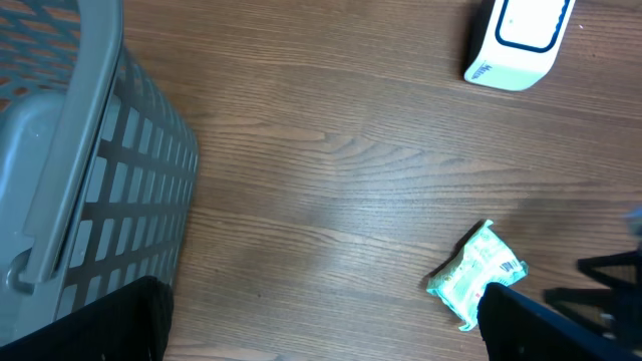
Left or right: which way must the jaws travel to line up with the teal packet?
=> right
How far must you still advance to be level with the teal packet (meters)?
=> 0.242
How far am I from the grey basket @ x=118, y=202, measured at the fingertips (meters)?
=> 0.171
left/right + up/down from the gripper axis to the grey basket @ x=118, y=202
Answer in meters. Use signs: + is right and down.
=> (-0.130, 0.030)
